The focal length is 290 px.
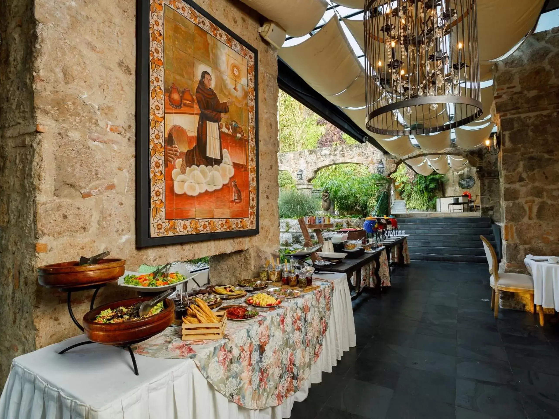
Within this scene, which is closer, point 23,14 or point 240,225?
point 23,14

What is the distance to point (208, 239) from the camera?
211 centimetres

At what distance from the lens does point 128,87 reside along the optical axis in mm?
1681

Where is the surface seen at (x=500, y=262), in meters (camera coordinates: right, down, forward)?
(3.92, 0.94, 4.98)

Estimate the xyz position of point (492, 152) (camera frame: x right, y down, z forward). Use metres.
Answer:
(3.54, -0.94, 4.67)

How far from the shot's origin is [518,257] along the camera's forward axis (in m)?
3.85

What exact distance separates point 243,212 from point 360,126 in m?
4.63

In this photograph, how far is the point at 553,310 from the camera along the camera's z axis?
3.40 meters

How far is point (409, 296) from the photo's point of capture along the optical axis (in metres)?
4.44

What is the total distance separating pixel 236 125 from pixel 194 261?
3.90 meters

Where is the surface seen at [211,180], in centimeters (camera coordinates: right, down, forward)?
(-50, -21, 212)

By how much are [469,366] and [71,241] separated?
303cm

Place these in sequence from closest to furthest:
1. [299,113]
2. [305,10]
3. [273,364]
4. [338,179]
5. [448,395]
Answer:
[273,364] → [448,395] → [305,10] → [338,179] → [299,113]

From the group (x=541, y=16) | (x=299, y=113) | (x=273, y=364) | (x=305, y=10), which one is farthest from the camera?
(x=299, y=113)

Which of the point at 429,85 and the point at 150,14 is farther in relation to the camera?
the point at 429,85

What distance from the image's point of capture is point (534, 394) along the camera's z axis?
1.98 metres

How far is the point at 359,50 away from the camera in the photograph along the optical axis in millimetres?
3866

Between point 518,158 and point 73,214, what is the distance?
496cm

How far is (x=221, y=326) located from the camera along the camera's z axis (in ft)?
4.56

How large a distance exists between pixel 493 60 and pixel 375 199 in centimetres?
683

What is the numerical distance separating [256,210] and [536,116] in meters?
4.01

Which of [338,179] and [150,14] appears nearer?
[150,14]

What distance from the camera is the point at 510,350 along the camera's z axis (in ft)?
8.64
